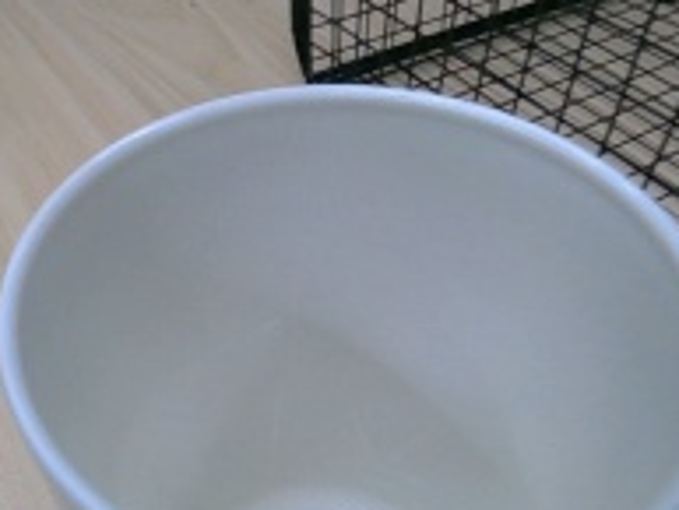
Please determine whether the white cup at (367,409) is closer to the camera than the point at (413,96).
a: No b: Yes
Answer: a
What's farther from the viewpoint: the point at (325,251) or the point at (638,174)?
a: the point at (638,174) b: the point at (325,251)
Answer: a
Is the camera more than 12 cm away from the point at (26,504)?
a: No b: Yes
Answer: b
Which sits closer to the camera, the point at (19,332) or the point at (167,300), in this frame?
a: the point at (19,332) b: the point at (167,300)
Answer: a
